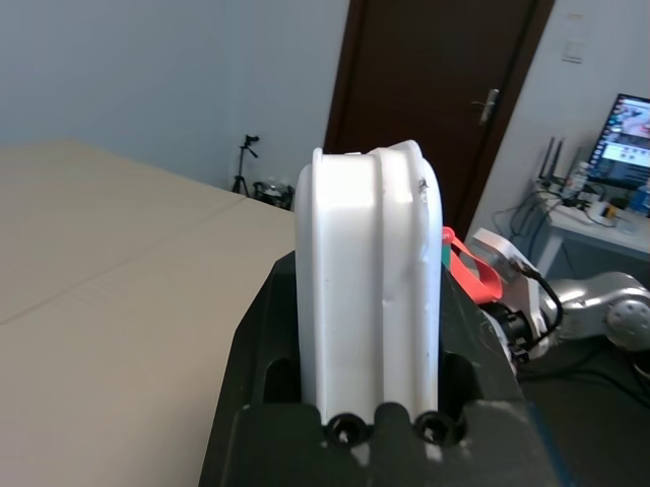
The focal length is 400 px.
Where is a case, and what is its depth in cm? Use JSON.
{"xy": [372, 253], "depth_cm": 7.5}
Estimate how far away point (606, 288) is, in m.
0.393
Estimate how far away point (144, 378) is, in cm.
42.5
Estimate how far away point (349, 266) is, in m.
0.075
